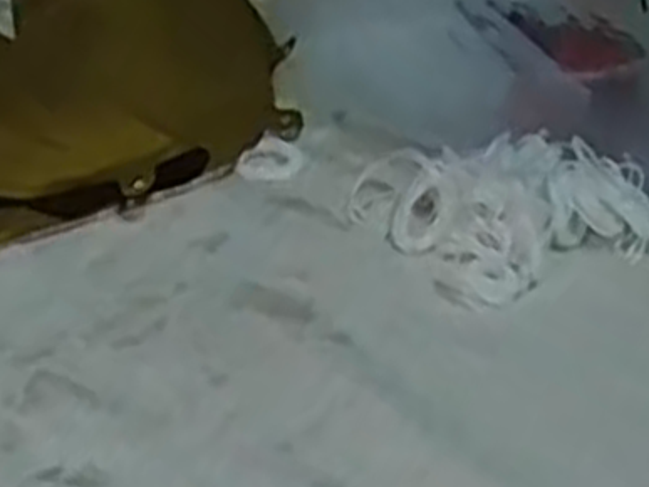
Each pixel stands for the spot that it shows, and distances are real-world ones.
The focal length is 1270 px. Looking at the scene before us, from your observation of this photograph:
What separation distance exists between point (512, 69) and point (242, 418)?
0.754ft

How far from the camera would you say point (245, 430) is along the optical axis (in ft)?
1.492

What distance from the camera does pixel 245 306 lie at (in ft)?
1.668

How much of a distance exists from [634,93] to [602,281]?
13.0cm

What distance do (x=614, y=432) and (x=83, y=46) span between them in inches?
14.02

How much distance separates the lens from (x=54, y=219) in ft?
1.816

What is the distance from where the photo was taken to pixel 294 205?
552mm

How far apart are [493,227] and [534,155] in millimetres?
39

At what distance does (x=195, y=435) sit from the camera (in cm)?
45.6

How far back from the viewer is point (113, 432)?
46.1 cm

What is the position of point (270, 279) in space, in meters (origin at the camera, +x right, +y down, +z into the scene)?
(-0.021, 0.015, 0.520)

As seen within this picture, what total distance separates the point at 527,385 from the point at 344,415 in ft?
0.220

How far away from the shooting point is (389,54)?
608 mm

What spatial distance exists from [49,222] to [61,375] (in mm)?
91

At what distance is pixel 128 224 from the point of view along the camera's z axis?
21.68 inches

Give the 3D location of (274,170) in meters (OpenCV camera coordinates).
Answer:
(-0.022, -0.032, 0.567)

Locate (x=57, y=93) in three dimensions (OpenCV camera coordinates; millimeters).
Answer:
(-126, -71, 623)

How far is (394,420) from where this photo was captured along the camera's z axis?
451 mm
